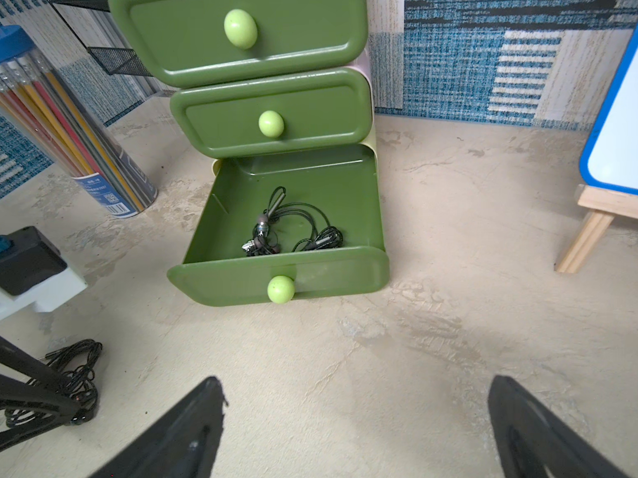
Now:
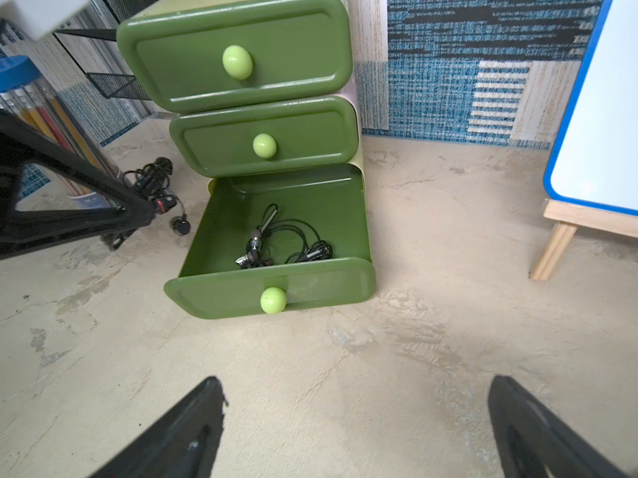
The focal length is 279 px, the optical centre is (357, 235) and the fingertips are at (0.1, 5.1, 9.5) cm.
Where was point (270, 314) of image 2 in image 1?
[278, 303]
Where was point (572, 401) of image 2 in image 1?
[601, 404]
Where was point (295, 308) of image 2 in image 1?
[304, 297]
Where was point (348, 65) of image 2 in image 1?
[363, 32]
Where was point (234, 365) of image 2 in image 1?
[240, 354]
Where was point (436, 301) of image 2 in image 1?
[453, 293]
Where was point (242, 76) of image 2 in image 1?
[246, 45]
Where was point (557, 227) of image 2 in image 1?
[590, 216]
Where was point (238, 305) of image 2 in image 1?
[244, 293]
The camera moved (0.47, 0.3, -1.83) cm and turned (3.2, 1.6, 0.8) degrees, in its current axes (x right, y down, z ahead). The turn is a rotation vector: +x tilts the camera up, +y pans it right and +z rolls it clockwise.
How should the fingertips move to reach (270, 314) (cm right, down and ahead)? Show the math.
Match in image 1: (278, 303)
Lens distortion: small
Without the rotation = (278, 303) rotated by (-3.2, -1.6, -0.8) degrees = (269, 322)
Shift in y = 322 - 314 = 8 px, too small to triangulate
Depth ≈ 26.9 cm
Right of the camera ≈ -8.4 cm
Down from the camera ≈ 7.1 cm
From the fingertips = (right, down, depth) - fingertips = (-8.4, 7.1, 26.9) - (0.1, 5.1, 9.5) = (-8.5, 2.0, 17.4) cm
Is that point where the fingertips would close? no
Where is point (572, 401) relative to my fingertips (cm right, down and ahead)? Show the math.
Match in image 1: (601, 404)
Lens distortion: small
Without the rotation = (601, 404) rotated by (-3.2, -1.6, -0.8) degrees = (598, 418)
Shift in x = 598 - 572 = 26 px
Pixels from centre = 598 - 357 = 241 px
Depth = (focal length × move right - pixels from centre × move ahead) / shift = (279 × 0.47 - 241 × (-1.83)) / 26 = (131.13 - (-441.03)) / 26 = 572.16 / 26 = 22.0 cm
Right of the camera ≈ 17.0 cm
Down from the camera ≈ 12.2 cm
From the fingertips = (right, down, depth) - fingertips = (17.0, 12.2, 22.0) - (0.1, 5.1, 9.5) = (16.9, 7.1, 12.5) cm
Is that point where the fingertips would close? no
